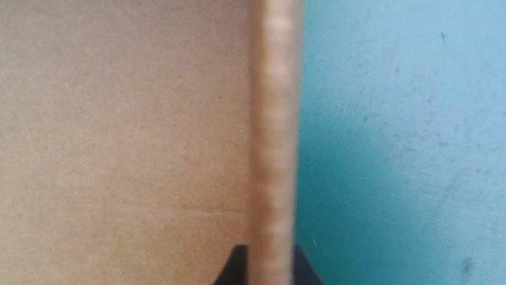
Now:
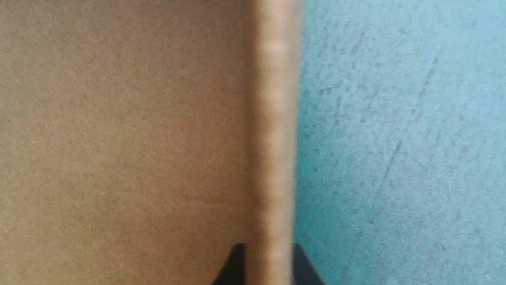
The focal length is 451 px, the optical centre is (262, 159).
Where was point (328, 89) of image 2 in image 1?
hidden
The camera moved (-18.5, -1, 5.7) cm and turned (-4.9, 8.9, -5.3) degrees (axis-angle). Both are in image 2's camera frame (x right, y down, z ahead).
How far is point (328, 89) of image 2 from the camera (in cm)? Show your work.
Same point in image 1: hidden, so can't triangulate
Depth by eye: about 27.4 cm
